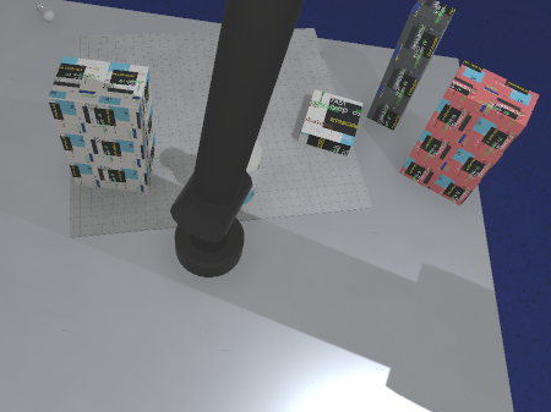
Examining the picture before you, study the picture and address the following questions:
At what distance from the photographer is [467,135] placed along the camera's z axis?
662 millimetres

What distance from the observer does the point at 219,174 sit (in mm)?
485

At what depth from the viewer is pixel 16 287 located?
2.013 feet

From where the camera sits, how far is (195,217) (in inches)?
21.48

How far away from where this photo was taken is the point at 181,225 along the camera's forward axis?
1.882 ft

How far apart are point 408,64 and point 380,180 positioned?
0.16 m

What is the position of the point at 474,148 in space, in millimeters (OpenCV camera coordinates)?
(245, -71, 671)

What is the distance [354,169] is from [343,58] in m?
0.22

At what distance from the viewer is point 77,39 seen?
82.7 centimetres

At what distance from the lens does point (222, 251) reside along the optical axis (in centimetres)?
63.4

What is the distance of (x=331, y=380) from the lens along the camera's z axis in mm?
609

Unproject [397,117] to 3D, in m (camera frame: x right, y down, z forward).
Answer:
(0.178, -0.129, 0.792)

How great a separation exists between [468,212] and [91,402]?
21.10 inches

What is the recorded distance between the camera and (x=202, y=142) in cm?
46.9

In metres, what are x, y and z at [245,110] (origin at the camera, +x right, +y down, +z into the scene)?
(-0.023, -0.073, 0.408)

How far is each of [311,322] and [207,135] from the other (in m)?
0.29
